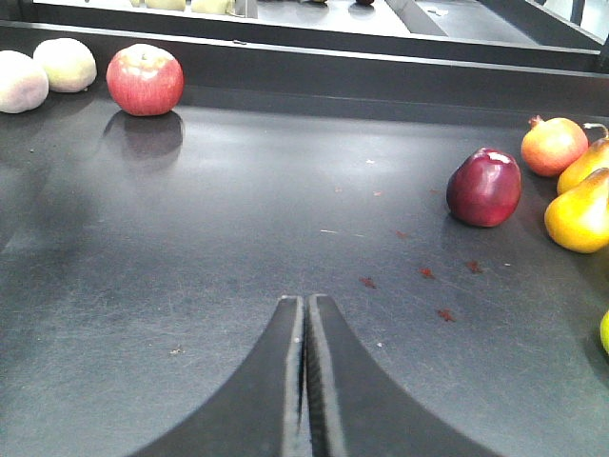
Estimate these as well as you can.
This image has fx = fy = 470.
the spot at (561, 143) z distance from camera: 62cm
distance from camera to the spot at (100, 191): 53cm
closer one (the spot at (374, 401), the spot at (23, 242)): the spot at (374, 401)
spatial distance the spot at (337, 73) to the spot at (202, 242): 44cm
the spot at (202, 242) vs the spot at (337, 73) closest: the spot at (202, 242)
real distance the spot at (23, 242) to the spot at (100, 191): 10cm
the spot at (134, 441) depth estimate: 31cm
